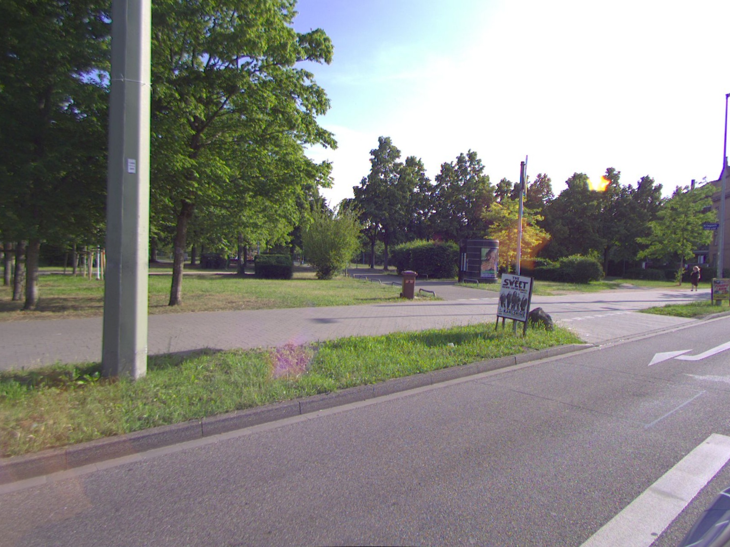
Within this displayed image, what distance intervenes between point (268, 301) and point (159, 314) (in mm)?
3739

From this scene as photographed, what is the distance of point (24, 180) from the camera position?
8.81 meters

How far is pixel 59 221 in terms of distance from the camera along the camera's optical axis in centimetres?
918

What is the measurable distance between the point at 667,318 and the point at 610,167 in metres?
49.3

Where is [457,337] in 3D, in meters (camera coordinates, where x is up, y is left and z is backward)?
(-1.12, -1.68, -8.23)

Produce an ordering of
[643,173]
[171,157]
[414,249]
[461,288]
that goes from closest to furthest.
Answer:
[171,157] < [461,288] < [414,249] < [643,173]

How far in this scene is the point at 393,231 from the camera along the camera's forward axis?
46887 millimetres

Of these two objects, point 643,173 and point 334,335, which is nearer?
point 334,335

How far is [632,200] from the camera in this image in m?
53.3

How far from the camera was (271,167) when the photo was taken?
42.4ft

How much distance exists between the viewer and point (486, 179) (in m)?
48.7

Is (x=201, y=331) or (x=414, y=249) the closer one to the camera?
(x=201, y=331)

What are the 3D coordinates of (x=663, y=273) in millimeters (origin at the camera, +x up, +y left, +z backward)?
(-8, -33611, -50541)

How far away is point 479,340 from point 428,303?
18.1 ft

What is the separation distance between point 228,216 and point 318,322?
14.3ft

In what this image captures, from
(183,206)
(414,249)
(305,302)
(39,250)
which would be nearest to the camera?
(39,250)

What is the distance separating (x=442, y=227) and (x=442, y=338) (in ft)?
134

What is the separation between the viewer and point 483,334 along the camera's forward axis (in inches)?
327

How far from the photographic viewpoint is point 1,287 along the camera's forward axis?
14306 millimetres

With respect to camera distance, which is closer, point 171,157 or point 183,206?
point 171,157

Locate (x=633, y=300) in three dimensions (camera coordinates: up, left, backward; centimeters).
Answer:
(-106, -1108, -1857)

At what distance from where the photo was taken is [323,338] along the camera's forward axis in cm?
743

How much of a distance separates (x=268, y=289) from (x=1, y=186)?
30.4 ft
